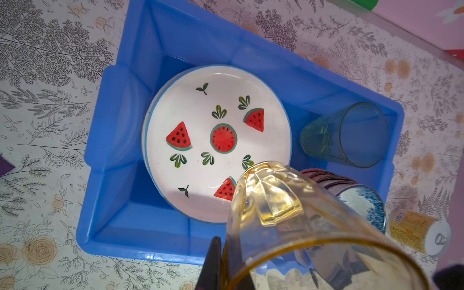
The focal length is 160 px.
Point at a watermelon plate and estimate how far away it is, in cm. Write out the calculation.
Position in the image: (213, 126)
Endpoints: (157, 188), (267, 85)
Apparent size = √((267 − 157)² + (188 − 85)²) = 151 px
Physical size ≈ 20.1 cm
Distance from the camera = focal length × physical size / apparent size = 160 × 20.1 / 151 = 21.3 cm
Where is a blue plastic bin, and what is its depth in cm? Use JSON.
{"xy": [113, 150], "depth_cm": 16.0}
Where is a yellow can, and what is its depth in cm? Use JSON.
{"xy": [417, 231], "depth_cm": 33.0}
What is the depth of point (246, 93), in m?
0.238
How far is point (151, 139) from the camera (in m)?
0.212
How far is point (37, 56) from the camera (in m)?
0.214
